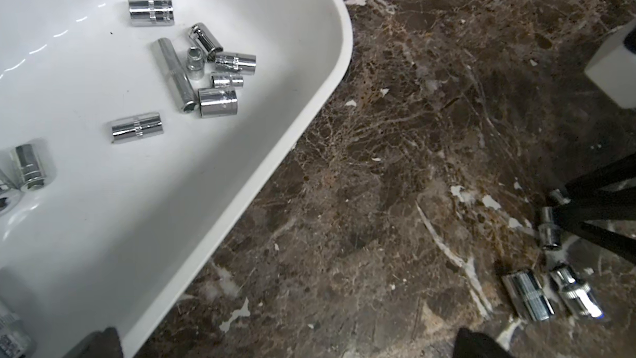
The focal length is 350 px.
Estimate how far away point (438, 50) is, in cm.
27.6
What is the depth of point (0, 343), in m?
0.138
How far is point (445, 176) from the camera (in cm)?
23.5
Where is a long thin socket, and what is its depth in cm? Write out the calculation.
Pixel: (178, 77)
Edges: (165, 38), (191, 112)
Size in the image = sqrt((191 - 165)^2 + (112 - 38)^2) = 78 px
Real size ≈ 4.7 cm
Depth = focal length * real size / size in the image = 350 * 4.7 / 78 = 21.1 cm
